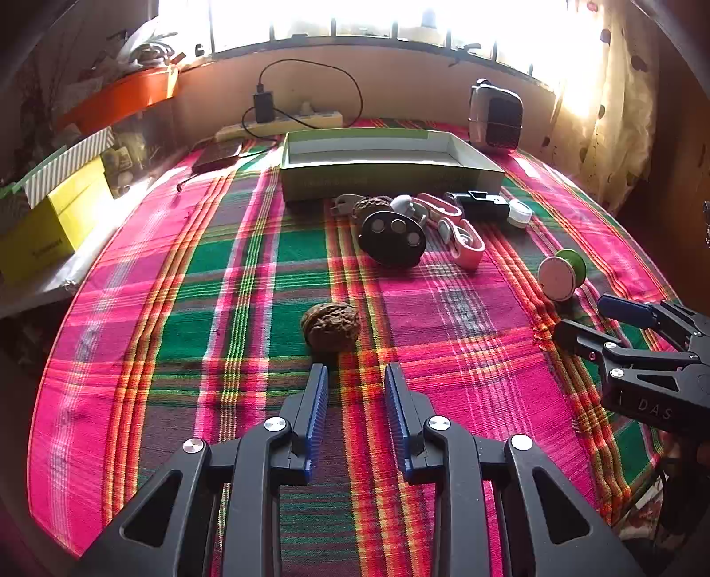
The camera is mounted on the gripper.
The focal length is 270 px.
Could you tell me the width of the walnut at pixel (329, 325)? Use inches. 1.1 inches
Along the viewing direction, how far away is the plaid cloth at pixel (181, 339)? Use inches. 5.6 inches
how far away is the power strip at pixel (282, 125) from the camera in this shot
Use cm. 43.5 centimetres
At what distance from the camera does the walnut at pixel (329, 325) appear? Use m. 0.127 metres
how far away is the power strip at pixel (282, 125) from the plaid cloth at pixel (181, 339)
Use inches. 18.4 inches
